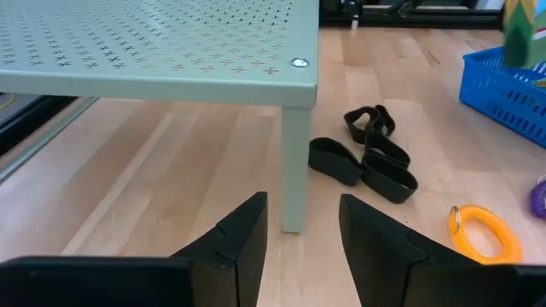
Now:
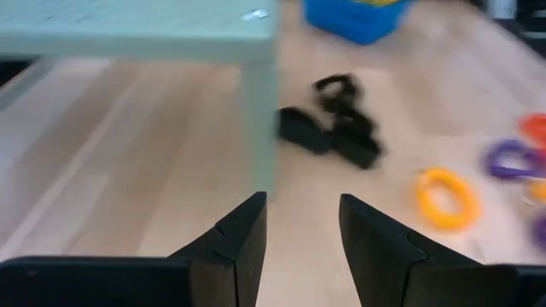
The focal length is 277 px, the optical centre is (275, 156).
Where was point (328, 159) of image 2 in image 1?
[358, 192]
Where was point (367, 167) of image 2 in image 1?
[398, 202]
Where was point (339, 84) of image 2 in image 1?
[367, 115]
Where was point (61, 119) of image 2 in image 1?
[108, 144]
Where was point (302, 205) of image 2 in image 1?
[331, 237]
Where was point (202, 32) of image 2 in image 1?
[248, 80]
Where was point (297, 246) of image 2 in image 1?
[326, 280]
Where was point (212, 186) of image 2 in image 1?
hidden
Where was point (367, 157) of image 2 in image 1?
[397, 191]
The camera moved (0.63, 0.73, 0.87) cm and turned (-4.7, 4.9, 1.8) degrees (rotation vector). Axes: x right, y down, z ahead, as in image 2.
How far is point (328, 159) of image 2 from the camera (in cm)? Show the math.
Match in image 1: (358, 192)
Lens distortion: small
Corrected for the turn = (358, 192) rotated by (4.7, -4.9, -1.8) degrees = (333, 166)
Disparity in y = 166 - 159 = 7 px, too small to triangulate
Depth ≈ 27.9 cm
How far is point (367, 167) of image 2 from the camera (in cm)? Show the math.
Match in image 1: (398, 202)
Lens distortion: small
Corrected for the turn = (398, 202) rotated by (4.7, -4.9, -1.8) degrees = (371, 174)
Disparity in y = 174 - 167 = 7 px, too small to triangulate
Depth ≈ 26.1 cm
